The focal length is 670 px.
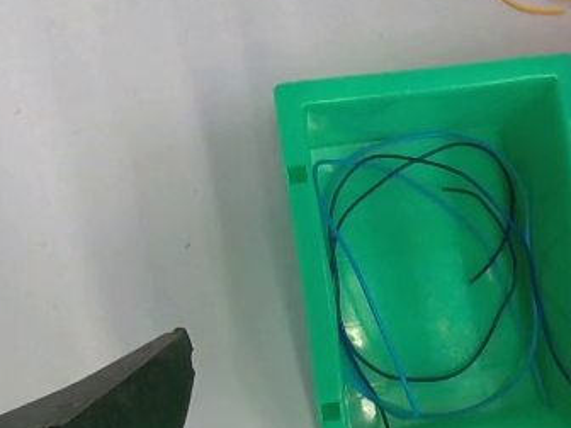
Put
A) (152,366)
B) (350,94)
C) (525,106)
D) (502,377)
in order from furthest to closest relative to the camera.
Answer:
(502,377), (525,106), (350,94), (152,366)

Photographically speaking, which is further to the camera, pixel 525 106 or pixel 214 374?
pixel 214 374

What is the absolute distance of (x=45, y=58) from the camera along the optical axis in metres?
0.34

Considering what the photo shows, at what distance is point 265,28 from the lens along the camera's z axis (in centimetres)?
34.0

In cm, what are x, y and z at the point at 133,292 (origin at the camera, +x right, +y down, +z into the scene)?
(-7.1, 3.8, 32.6)

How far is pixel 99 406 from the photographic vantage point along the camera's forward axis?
106mm

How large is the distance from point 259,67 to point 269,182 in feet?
0.19

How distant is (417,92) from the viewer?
0.828ft

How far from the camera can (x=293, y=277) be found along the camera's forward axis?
32.4cm

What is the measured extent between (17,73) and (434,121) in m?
0.20

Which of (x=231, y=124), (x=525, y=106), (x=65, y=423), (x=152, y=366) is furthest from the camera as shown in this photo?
(x=231, y=124)

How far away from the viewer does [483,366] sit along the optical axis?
311mm

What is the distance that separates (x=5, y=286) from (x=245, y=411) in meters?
0.13

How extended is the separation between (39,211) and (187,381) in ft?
0.68

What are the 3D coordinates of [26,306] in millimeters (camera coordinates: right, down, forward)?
(-119, 44, 327)

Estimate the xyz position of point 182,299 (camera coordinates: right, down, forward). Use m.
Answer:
(-0.048, 0.041, 0.325)

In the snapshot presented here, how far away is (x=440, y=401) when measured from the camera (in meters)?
0.31

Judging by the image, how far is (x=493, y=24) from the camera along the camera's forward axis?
336 millimetres

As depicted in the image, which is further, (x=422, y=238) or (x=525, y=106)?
(x=422, y=238)

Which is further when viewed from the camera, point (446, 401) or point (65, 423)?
point (446, 401)

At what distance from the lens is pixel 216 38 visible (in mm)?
340

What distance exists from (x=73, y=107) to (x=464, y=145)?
18.8 centimetres

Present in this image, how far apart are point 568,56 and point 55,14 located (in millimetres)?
240
